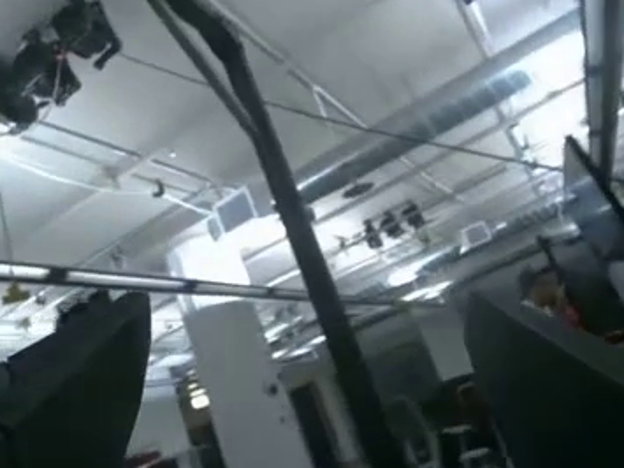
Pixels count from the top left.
Taking point (336, 41) as the reference, how far behind it is point (266, 294) in depth? Use a full sentence.
=> Relative to point (336, 41), point (266, 294) is further back by 134 centimetres.
What's the spatial distance between point (336, 41) and point (266, 294)? Use a full sentence.
=> The actual distance between point (336, 41) and point (266, 294) is close to 190 centimetres.
Please report the distance between the lens and point (253, 398). Use a full sentence.
=> From where the picture was taken, point (253, 398) is about 305 centimetres away.
distance from camera to point (218, 391)? Use a full sentence.
=> The distance between the lens and point (218, 391) is 307 centimetres.
